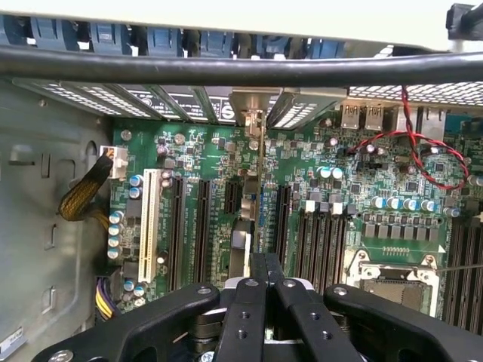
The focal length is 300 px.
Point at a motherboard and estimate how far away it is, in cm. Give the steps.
Pixel: (356, 219)
Endpoints: (111, 208), (474, 216)
Size in pixels = √((474 − 111)² + (216 − 208)²) = 363 px
Actual size ≈ 28.8 cm
Depth = focal length × actual size ÷ size in pixels = 300 × 28.8 ÷ 363 = 23.8 cm
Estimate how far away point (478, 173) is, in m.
0.238
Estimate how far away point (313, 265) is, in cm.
23.6
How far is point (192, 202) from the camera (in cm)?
23.5
